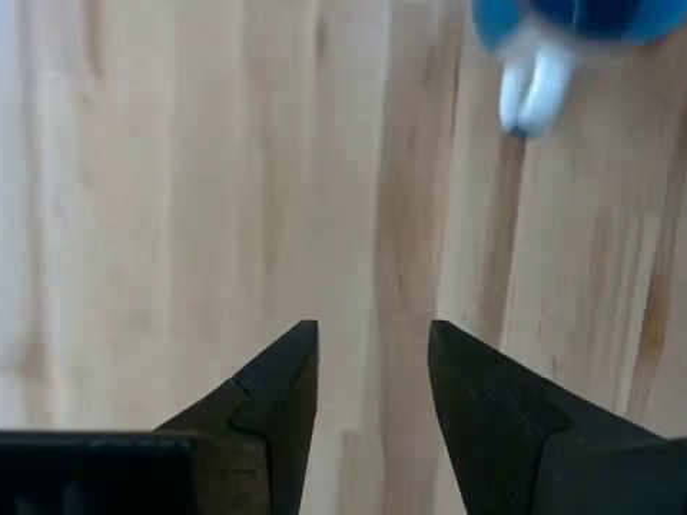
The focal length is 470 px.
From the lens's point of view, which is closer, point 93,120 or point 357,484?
point 93,120

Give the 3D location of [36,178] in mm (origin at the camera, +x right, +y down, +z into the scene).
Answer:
(-204, -53, 304)

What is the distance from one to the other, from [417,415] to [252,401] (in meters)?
0.28

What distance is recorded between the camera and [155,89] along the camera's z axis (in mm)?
290

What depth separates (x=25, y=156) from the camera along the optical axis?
0.30 metres

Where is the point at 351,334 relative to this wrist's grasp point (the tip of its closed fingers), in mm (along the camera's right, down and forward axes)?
(-4, 31, 202)

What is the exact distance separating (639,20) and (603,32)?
14 millimetres

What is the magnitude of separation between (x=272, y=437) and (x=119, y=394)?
0.32 m

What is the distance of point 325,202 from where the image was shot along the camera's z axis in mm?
298

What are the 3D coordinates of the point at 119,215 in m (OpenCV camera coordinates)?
(-0.149, -0.028, 0.305)

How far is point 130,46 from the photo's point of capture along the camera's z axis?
0.941ft

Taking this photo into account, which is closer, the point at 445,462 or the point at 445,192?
the point at 445,192

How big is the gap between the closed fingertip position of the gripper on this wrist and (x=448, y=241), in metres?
0.20

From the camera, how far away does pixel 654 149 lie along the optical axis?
28.2 centimetres

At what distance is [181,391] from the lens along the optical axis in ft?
1.07

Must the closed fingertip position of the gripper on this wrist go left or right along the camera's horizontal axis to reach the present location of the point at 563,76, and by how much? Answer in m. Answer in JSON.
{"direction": "right", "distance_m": 0.086}

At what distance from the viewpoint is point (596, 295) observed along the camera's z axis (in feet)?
0.98

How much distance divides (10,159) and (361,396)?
0.931 feet

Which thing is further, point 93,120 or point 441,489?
point 441,489

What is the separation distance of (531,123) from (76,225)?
28.5 centimetres

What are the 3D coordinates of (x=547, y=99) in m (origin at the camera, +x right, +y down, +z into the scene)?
(0.090, -0.070, 0.205)

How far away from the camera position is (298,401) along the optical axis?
74mm

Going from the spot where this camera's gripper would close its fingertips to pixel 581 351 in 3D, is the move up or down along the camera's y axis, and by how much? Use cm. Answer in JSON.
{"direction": "down", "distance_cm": 4.2}

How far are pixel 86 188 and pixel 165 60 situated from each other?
0.322 feet

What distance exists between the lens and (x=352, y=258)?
0.30m
